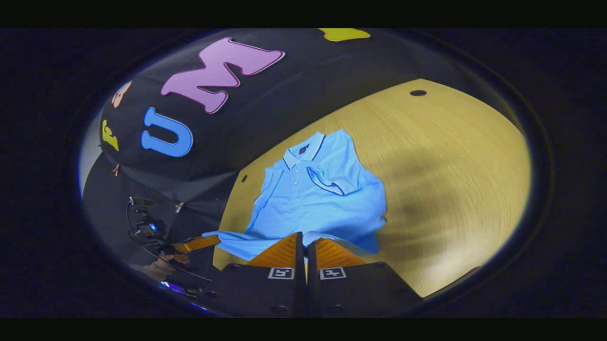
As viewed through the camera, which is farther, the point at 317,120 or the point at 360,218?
the point at 317,120

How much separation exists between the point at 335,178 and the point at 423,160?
175mm

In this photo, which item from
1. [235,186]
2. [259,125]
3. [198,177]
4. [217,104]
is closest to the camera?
[217,104]

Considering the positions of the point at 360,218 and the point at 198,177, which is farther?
the point at 198,177

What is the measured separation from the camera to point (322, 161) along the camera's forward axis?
0.374 meters

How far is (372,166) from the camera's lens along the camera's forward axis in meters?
0.273

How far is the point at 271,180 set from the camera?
0.499 m

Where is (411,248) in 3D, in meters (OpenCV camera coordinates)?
(0.146, 0.114, 0.143)

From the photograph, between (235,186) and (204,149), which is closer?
(204,149)

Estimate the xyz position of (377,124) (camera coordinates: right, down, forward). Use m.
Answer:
(0.180, -0.140, 0.322)

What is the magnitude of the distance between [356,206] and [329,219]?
0.056 meters

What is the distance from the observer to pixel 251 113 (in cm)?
48.0

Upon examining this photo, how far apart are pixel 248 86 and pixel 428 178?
20.48 inches

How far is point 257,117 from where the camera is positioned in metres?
0.504

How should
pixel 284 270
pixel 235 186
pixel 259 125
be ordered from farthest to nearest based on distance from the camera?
pixel 235 186
pixel 259 125
pixel 284 270

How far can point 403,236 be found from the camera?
163mm

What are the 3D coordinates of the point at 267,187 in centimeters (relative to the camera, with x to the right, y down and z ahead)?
(-12.1, 4.9, 49.2)

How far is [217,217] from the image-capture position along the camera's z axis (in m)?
0.836

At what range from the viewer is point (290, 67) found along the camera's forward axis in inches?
13.17

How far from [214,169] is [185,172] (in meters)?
0.172

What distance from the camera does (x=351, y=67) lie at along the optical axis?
34.0 cm

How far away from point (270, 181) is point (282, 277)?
0.457m

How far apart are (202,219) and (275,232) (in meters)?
0.754
